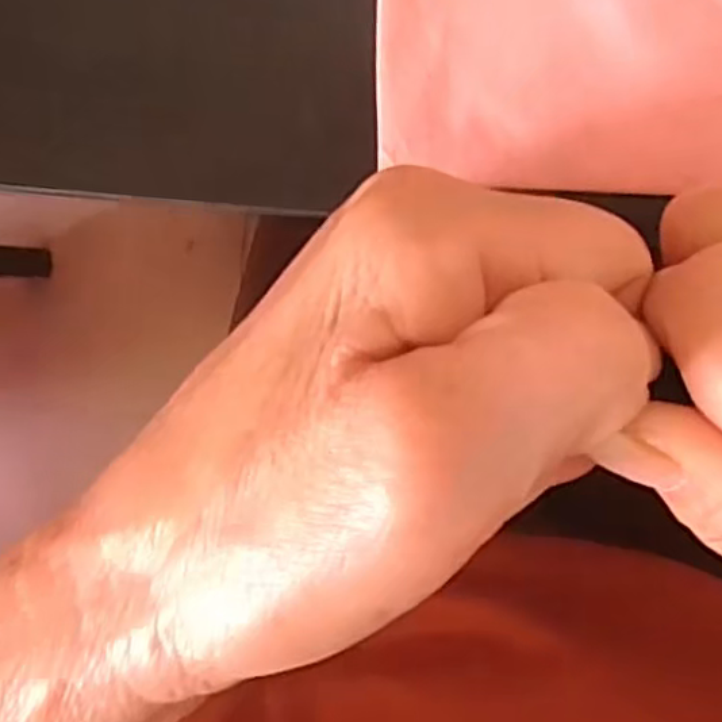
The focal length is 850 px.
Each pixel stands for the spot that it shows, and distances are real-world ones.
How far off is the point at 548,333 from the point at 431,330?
0.055 feet

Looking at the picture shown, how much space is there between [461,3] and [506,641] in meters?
0.20

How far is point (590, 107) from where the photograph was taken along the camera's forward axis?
178 mm

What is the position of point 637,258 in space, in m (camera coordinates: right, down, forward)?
(0.046, -0.017, 0.136)

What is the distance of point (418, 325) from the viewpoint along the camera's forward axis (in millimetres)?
116

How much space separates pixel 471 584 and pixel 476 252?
19.8 cm

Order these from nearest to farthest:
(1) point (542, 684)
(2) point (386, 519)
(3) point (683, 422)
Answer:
(2) point (386, 519), (3) point (683, 422), (1) point (542, 684)

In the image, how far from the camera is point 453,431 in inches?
4.13

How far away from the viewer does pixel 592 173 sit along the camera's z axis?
17.9 cm

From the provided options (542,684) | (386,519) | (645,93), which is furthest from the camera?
(542,684)

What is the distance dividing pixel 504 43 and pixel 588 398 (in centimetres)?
10.3

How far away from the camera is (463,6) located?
177 mm

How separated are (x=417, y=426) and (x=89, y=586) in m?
0.06

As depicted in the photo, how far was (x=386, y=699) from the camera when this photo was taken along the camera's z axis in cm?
27.6

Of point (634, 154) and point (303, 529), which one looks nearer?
point (303, 529)

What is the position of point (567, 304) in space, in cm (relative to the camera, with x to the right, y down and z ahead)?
(2.8, -0.8, 11.1)

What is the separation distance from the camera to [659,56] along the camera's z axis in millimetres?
176

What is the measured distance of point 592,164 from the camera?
0.586 feet

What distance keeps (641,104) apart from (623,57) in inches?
0.44

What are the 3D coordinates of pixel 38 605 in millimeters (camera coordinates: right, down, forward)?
(-48, 36, 137)

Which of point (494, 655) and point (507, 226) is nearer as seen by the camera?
point (507, 226)

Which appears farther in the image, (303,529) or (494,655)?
(494,655)
